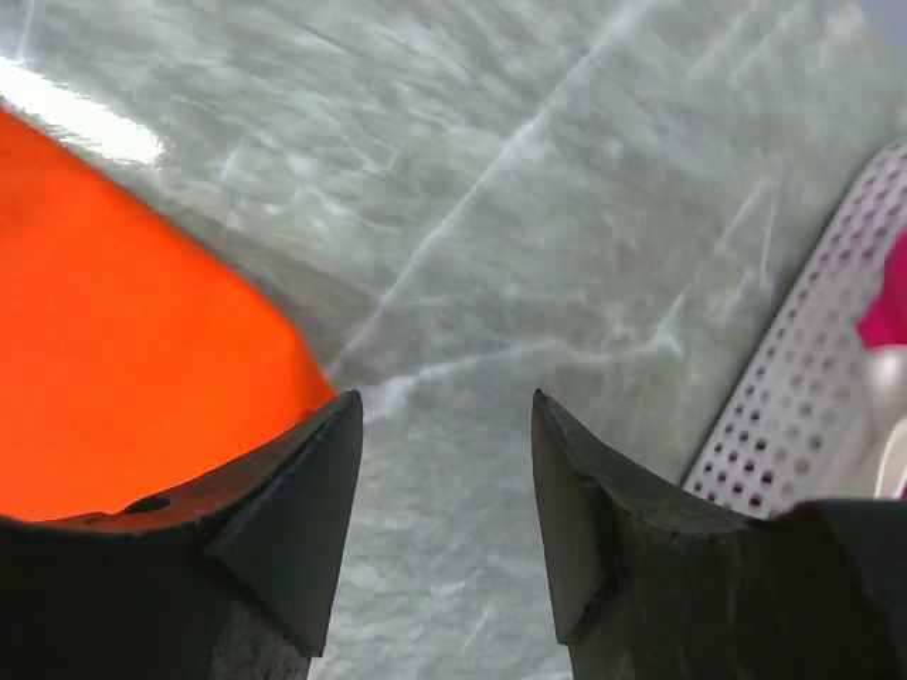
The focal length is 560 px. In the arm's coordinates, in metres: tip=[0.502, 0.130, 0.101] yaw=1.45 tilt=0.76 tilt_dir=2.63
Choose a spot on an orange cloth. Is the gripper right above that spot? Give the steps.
Orange cloth: pixel (149, 369)
Where the gripper would land: (383, 346)
Offset right in the picture ~ -0.084 m
Offset up in the picture ~ 0.000 m
Picture right, in the arm's axes = (cos(yaw), sin(yaw)) = (cos(1.45), sin(1.45)) = (0.121, 0.993)
Picture up, in the arm's axes = (-sin(yaw), cos(yaw)) = (-0.993, 0.121)
Move = offset right * picture right + offset up * picture up = -0.084 * (0.121, 0.993) + 0.000 * (-0.993, 0.121) = (-0.010, -0.083) m
Goal = tip + move = (0.502, 0.130) + (-0.010, -0.083) = (0.492, 0.047) m
Length of the move = sqrt((-0.010)**2 + (-0.083)**2) = 0.084 m
Lined up (within 0.02 m)? 0.084 >= 0.02, so no
